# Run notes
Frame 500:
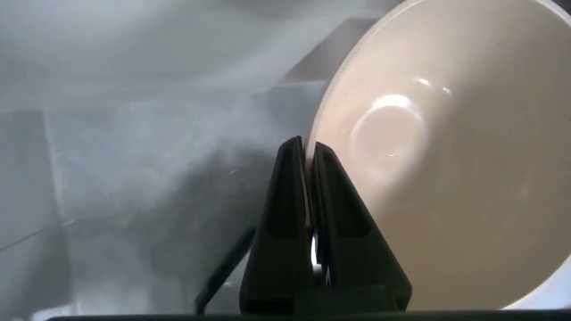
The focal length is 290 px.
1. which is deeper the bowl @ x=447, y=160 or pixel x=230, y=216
pixel x=230, y=216
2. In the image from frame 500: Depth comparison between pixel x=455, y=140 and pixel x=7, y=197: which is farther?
pixel x=7, y=197
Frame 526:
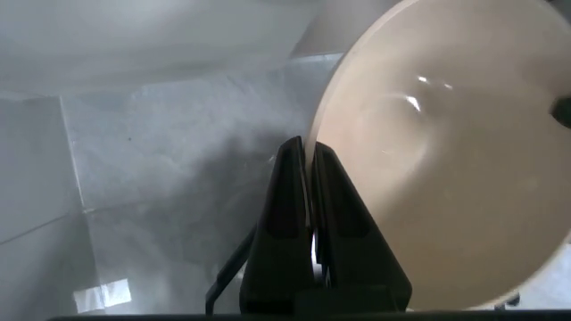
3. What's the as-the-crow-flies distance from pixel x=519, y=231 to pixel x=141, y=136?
61.2 cm
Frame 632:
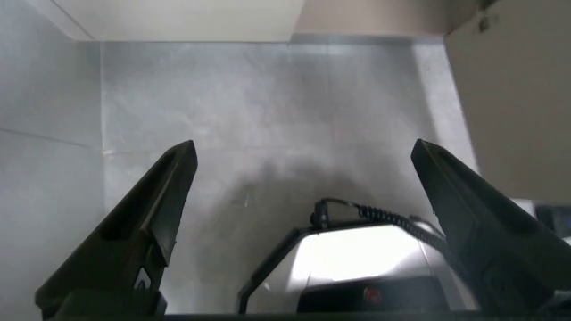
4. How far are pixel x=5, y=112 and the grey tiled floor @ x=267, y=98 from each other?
48.5 cm
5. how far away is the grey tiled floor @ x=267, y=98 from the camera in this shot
72.8 cm
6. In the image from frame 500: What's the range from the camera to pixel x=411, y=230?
17.7 cm
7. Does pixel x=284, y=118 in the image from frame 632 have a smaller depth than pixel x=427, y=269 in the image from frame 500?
no
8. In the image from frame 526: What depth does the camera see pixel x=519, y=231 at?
15.1 cm
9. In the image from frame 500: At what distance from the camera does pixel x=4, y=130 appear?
44.8 cm
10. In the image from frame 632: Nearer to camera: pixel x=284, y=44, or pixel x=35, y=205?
pixel x=35, y=205
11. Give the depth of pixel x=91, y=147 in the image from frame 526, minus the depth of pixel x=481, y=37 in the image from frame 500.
42.7 cm
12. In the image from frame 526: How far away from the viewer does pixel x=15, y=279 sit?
40.4 cm
